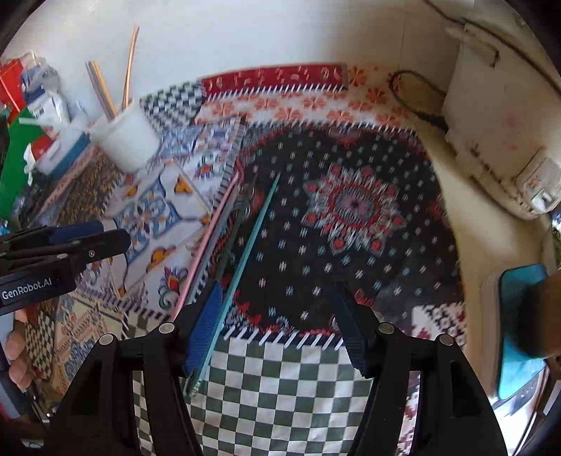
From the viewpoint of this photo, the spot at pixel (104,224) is 23 cm away.
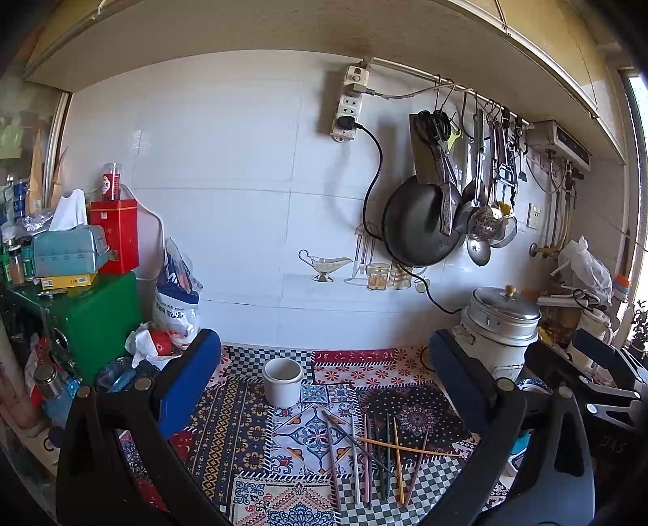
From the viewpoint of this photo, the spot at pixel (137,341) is 42 cm away.
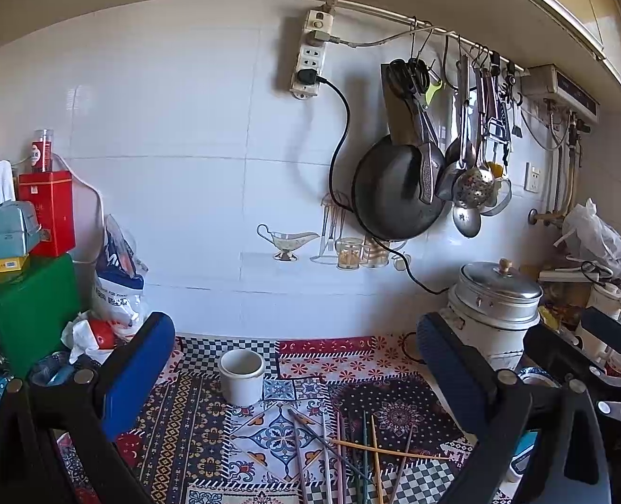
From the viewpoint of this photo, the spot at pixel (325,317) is 70 cm away.
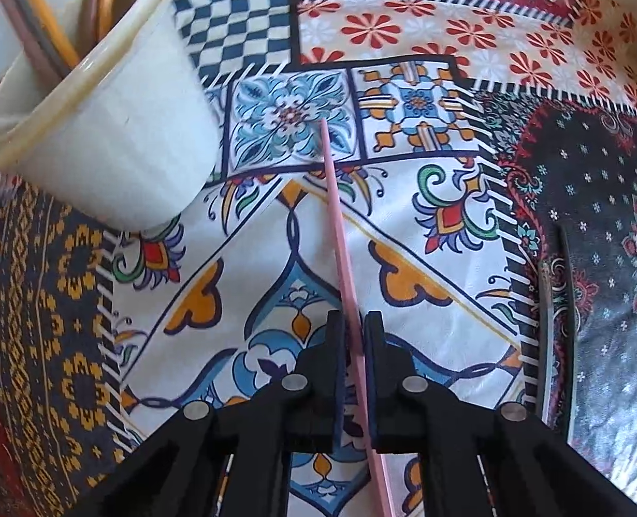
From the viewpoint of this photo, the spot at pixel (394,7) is 17 cm away.
